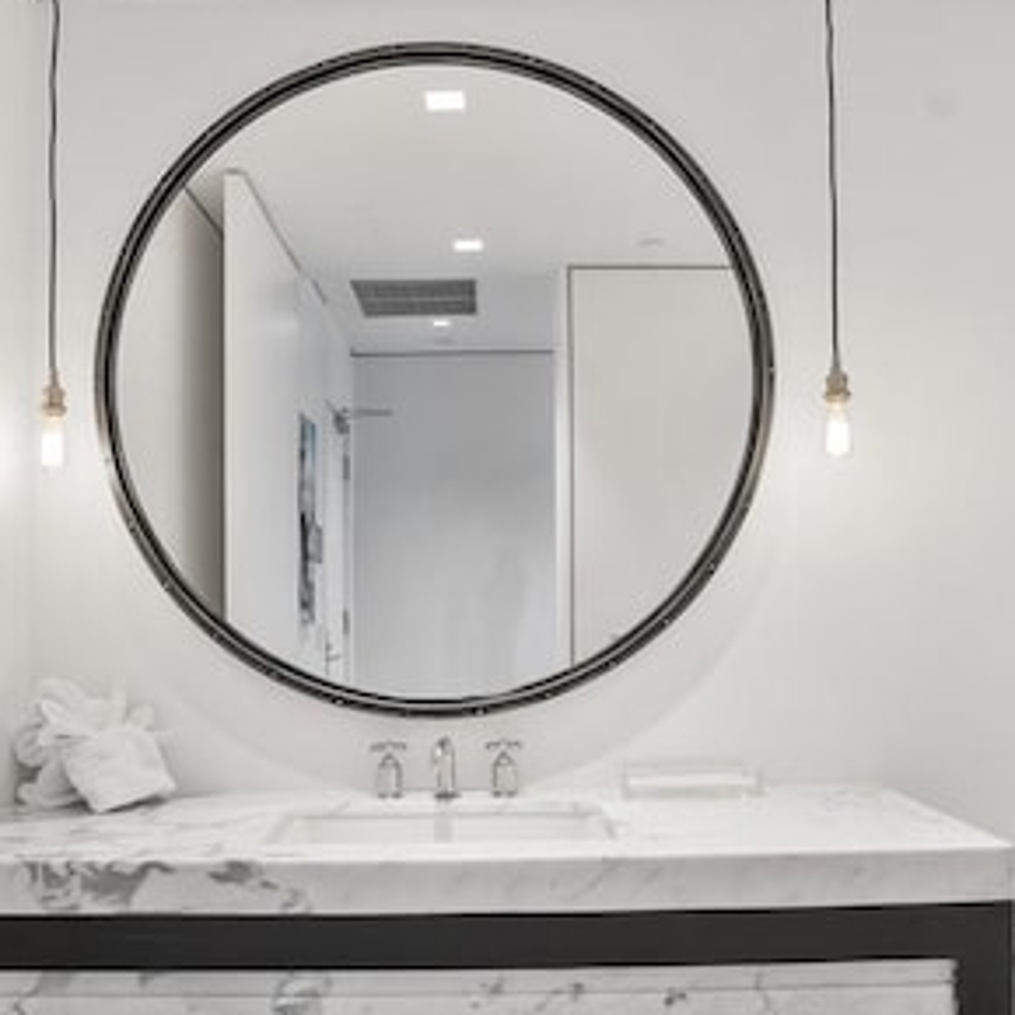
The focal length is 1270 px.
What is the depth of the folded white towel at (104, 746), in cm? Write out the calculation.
Opposite edges: (11, 746), (163, 747)
Physical size ≈ 25.4 cm
Apparent size = √((163 − 11)² + (747 − 746)²) = 152 px
Distance from the camera = focal length × physical size ÷ apparent size = 1270 × 25.4 ÷ 152 = 212.2 cm
